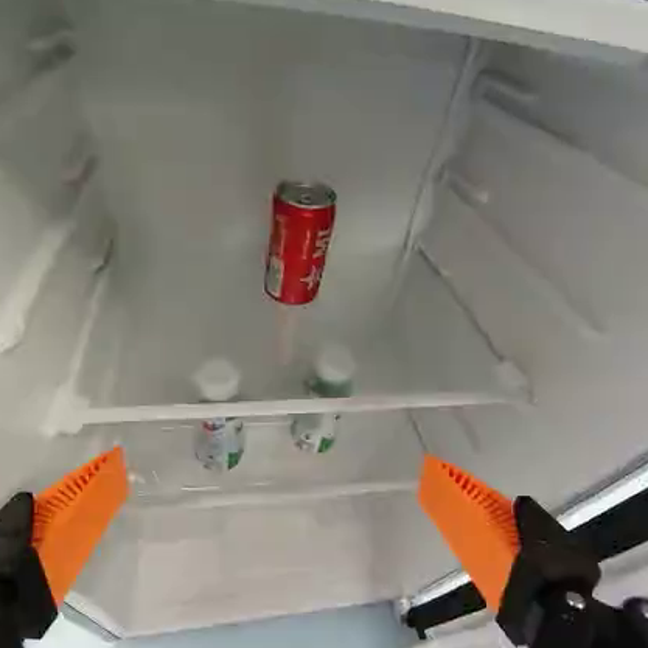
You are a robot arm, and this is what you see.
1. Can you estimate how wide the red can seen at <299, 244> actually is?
roughly 0.055 m
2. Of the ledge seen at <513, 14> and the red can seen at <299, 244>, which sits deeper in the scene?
the red can
